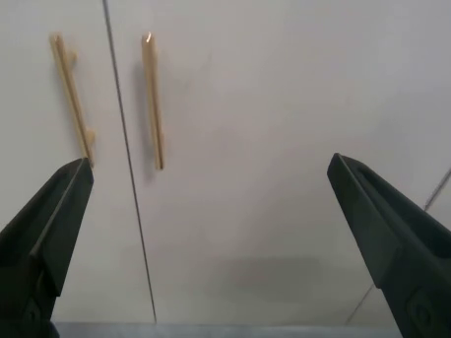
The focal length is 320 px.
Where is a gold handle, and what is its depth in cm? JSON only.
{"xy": [65, 59], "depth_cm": 29.3}
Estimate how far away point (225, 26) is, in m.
0.276
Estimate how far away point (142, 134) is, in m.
0.359
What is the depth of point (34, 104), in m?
0.337
